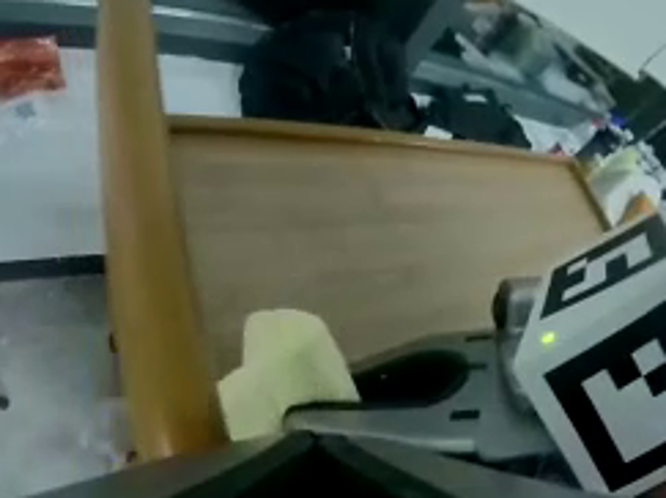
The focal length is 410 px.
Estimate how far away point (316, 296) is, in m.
0.306
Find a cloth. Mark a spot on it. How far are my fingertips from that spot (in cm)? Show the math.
Where the fingertips would meet: pixel (334, 428), depth ≈ 11.0 cm
Cloth: pixel (291, 362), depth ≈ 20.0 cm
Forward = object depth − fingertip depth = 20.0 − 11.0 = 9.0 cm
Right of the fingertips ≈ -1.5 cm
Down from the fingertips ≈ 0.8 cm
Total distance = √(forward² + right² + down²) = √(9.0² + (-1.5)² + 0.8²) = 9.2 cm
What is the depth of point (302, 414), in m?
0.193
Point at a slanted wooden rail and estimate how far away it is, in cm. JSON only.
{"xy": [141, 201], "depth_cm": 13.1}
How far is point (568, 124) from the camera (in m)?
1.503
